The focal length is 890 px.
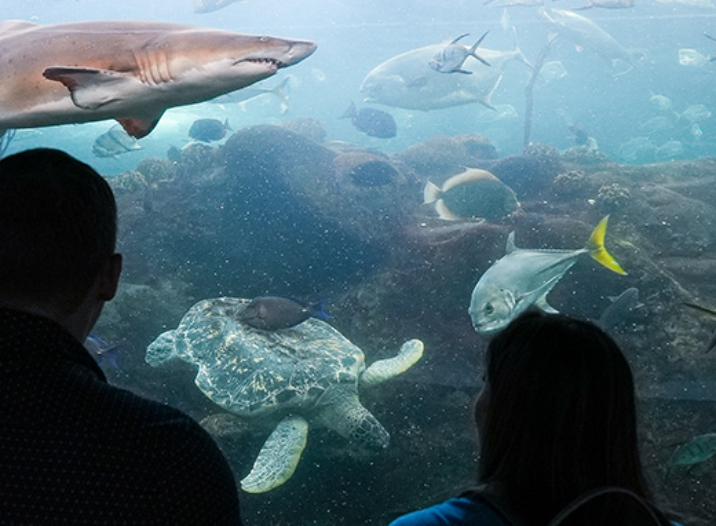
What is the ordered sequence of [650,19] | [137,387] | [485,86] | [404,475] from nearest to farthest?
[404,475] → [137,387] → [485,86] → [650,19]

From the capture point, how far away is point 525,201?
29.9 ft

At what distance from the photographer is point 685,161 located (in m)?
10.6

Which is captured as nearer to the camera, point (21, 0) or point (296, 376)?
point (296, 376)

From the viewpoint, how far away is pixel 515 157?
10381 mm

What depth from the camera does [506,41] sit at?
16.2 m

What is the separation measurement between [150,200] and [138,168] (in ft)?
1.21

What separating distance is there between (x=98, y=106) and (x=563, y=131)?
2008 cm

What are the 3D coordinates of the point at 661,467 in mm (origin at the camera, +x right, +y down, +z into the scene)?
(1908, 1296, 5757)

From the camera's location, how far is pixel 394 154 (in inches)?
427

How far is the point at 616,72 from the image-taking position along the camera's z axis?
18.9 meters

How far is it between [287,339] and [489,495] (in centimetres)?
544

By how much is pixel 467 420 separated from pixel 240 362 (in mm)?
1729

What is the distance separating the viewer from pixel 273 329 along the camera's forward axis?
6.05 m

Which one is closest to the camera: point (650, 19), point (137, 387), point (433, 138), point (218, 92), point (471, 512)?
point (471, 512)

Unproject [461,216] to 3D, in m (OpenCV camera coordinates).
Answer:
(0.84, -0.37, 7.37)

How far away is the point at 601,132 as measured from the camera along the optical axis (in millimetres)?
19808

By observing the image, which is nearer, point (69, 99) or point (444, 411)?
point (69, 99)

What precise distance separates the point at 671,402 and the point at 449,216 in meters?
2.28

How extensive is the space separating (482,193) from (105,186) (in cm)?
592

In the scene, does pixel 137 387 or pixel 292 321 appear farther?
pixel 137 387

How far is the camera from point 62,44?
9.51 ft

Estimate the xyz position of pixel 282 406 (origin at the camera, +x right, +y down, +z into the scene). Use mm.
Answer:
(-569, 1084, 6629)
